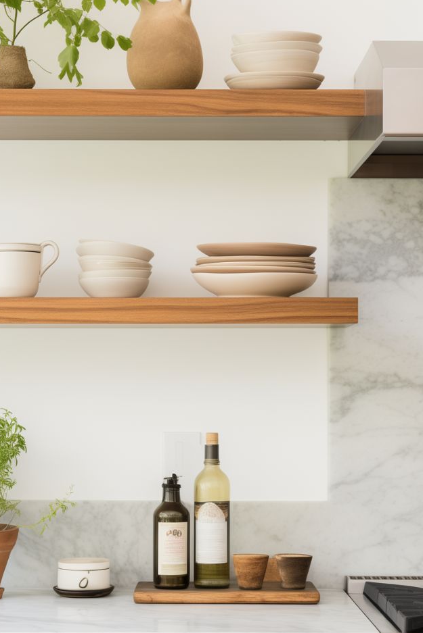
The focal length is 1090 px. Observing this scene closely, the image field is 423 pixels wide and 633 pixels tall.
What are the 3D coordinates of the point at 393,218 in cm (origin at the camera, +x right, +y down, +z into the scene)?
(42, -23, 254)

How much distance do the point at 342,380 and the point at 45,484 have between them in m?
0.72

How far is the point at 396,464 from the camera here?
250 centimetres

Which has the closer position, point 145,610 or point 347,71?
point 145,610

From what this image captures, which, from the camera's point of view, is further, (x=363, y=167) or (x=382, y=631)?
(x=363, y=167)

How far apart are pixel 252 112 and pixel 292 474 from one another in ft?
2.73

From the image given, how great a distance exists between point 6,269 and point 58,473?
0.52 m

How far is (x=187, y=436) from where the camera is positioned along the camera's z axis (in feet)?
8.21

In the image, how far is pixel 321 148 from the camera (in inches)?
101

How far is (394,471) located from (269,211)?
67cm

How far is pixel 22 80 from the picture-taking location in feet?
7.64

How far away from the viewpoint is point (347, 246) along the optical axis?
8.31 feet

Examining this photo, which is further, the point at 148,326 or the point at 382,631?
the point at 148,326

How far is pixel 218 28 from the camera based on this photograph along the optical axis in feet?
8.43

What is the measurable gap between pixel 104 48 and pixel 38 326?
2.10 feet

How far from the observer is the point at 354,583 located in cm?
243

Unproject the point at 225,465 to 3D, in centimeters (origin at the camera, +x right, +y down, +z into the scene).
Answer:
(3, 35, 251)

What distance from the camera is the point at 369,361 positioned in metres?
2.52

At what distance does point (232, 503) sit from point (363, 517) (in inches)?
11.8

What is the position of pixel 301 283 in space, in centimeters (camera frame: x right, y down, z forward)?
(19, -7, 227)

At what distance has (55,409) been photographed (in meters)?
2.50
